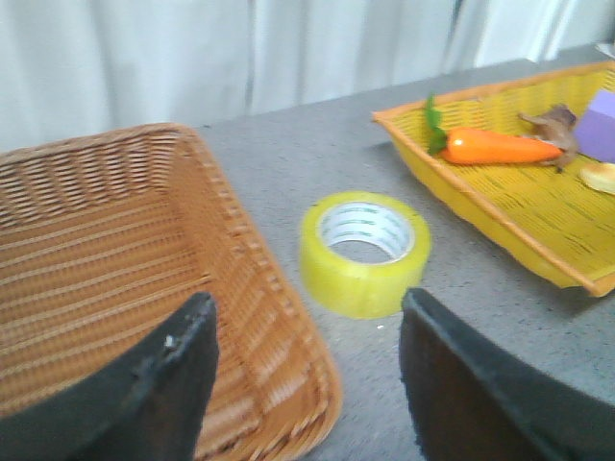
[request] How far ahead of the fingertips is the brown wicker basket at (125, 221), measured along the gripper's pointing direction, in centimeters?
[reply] 31.3 centimeters forward.
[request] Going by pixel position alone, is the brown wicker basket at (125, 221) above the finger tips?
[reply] Yes.
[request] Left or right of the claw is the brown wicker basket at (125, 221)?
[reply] Left, I think.
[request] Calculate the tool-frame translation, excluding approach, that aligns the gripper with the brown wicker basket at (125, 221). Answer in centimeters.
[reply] Move 16.4 centimeters left and 9.1 centimeters down.
